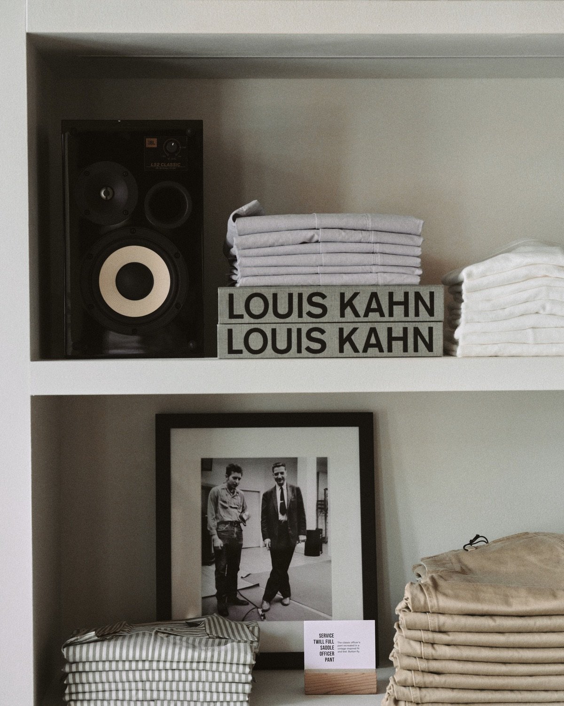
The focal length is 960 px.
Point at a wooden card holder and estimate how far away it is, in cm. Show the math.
Pixel: (340, 681)
Edge pixels: (304, 680), (376, 681)
Apparent span = √((376 − 304)² + (681 − 680)²) = 72 px
Physical span ≈ 10.2 cm
Depth = focal length × physical span / apparent span = 960 × 10.2 / 72 = 136.0 cm
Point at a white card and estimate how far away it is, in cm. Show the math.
Pixel: (339, 645)
Edge pixels: (304, 644), (375, 645)
Apparent span = √((375 − 304)² + (645 − 644)²) = 71 px
Physical span ≈ 10.1 cm
Depth = focal length × physical span / apparent span = 960 × 10.1 / 71 = 136.6 cm
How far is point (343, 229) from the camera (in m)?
1.278
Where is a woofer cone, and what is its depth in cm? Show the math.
Pixel: (134, 280)
Edge pixels: (80, 280), (187, 282)
Apparent span = √((187 − 80)² + (282 − 280)²) = 107 px
Physical span ≈ 14.4 cm
Depth = focal length × physical span / apparent span = 960 × 14.4 / 107 = 129.2 cm
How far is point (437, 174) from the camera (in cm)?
149.9
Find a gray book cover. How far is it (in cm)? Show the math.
Pixel: (330, 303)
Edge pixels: (218, 306), (442, 303)
Apparent span = √((442 − 218)² + (306 − 303)²) = 224 px
Physical span ≈ 29.5 cm
Depth = focal length × physical span / apparent span = 960 × 29.5 / 224 = 126.4 cm
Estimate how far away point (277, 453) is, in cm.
148.0
